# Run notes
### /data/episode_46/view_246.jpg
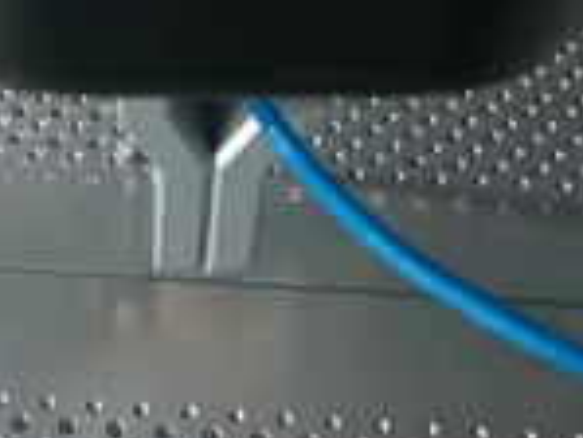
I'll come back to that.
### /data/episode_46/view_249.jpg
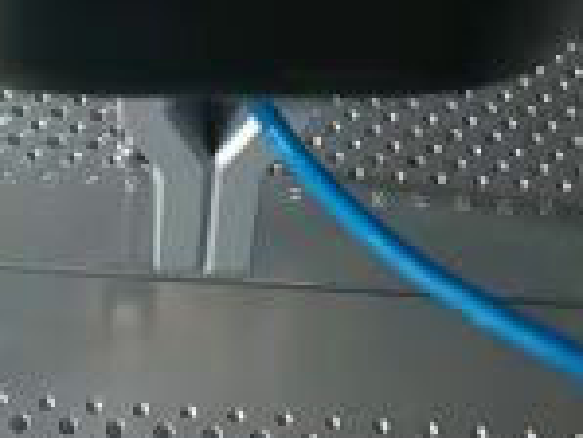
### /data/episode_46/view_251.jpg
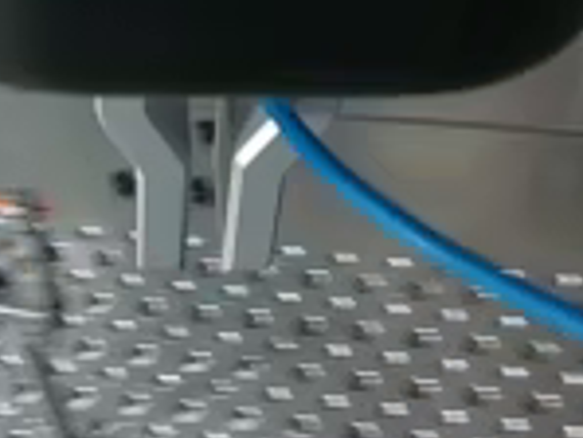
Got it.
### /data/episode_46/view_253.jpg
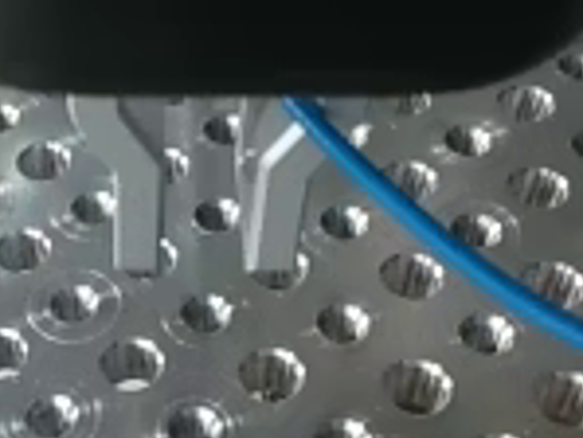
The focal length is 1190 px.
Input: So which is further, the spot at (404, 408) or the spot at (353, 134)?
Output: The spot at (353, 134)
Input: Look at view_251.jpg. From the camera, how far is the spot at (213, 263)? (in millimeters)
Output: 458 mm
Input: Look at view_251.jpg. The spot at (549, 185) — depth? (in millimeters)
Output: 482 mm
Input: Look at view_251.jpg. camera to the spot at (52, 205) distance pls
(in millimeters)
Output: 474 mm
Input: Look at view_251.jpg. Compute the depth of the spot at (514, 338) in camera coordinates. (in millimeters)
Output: 445 mm
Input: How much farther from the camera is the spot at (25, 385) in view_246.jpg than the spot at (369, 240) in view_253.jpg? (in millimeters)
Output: 306 mm
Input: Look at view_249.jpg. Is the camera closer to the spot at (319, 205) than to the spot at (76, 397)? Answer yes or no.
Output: No
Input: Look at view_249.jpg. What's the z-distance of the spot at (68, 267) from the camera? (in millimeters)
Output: 536 mm
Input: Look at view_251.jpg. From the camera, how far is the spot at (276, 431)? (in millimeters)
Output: 423 mm
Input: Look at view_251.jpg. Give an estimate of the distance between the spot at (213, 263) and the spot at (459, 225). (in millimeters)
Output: 96 mm
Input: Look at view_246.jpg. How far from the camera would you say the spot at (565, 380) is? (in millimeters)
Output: 536 mm
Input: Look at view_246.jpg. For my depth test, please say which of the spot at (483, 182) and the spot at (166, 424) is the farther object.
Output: The spot at (483, 182)
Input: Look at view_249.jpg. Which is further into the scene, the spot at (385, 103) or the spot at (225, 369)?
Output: The spot at (385, 103)
